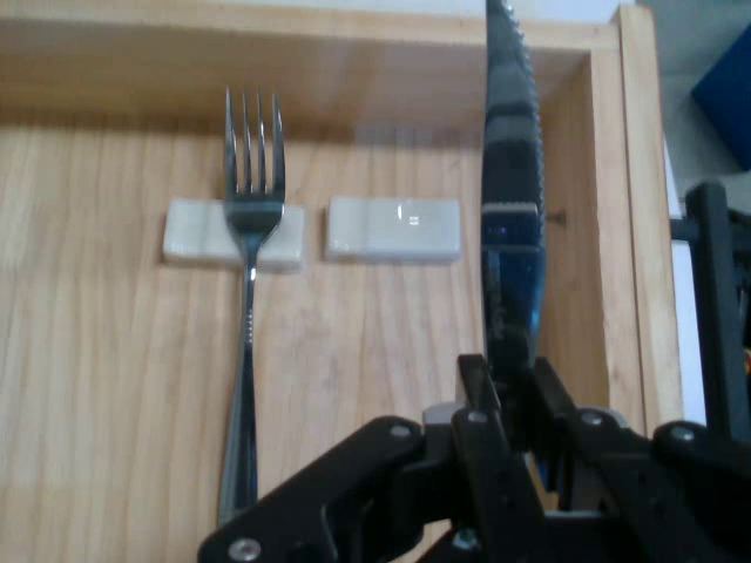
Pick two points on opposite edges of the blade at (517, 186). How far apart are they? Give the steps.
Physical size: about 1.4 cm
Endpoints: (482, 186), (542, 186)
Apparent size = 542 - 482 = 60 px
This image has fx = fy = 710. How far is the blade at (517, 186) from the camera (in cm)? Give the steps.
Distance from the camera = focal length * physical size / apparent size = 710 * 1.4 / 60 = 16.6 cm
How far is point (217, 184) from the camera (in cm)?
40.7
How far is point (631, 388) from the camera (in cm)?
30.3
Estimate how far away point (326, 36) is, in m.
0.335
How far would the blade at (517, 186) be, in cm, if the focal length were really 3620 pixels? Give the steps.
Distance from the camera = focal length * physical size / apparent size = 3620 * 1.4 / 60 = 84.5 cm
